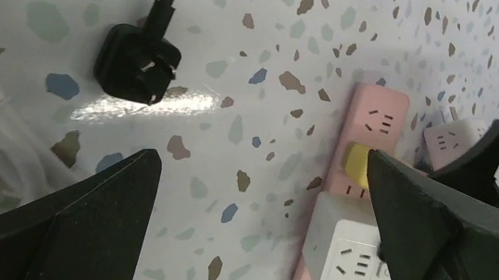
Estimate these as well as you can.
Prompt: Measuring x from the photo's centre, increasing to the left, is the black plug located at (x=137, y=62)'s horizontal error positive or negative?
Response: positive

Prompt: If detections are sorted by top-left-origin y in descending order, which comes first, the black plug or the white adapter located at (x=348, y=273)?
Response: the white adapter

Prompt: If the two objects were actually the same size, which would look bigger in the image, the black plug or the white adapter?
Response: the black plug

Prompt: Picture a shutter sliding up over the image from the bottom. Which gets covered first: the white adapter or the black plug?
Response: the white adapter

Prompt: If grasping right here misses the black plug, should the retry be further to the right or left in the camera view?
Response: left

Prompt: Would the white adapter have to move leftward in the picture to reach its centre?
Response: yes

